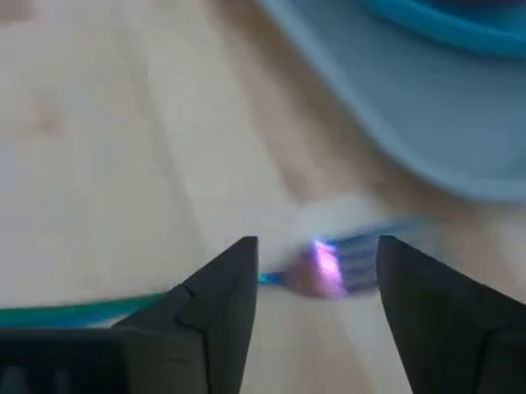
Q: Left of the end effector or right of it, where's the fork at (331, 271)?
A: From what I can see, right.
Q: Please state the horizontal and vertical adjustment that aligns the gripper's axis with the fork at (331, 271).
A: Move the gripper 1.1 cm right and 3.5 cm down.
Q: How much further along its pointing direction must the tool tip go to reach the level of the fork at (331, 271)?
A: 4.2 cm forward.
